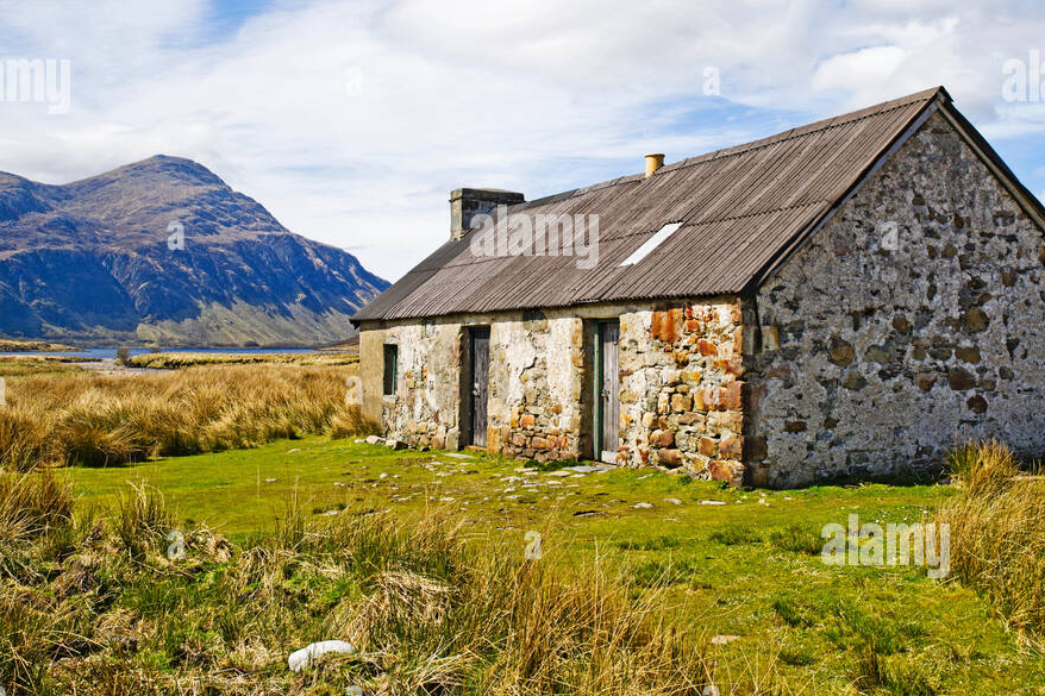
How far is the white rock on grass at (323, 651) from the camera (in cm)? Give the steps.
Opposite edges: (287, 665), (352, 644)
Actual size ≈ 36.1 cm
Apparent size = √((352 - 287)² + (665 - 644)²) = 68 px
Focal length ≈ 890 px
Distance from the camera = focal length · actual size / apparent size = 890 · 36.1 / 68 = 472.5 cm
